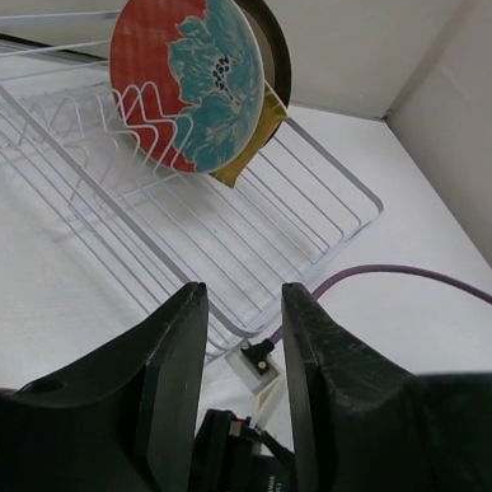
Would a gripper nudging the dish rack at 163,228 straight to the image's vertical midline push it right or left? Right
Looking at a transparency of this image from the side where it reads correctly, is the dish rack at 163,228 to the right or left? Left
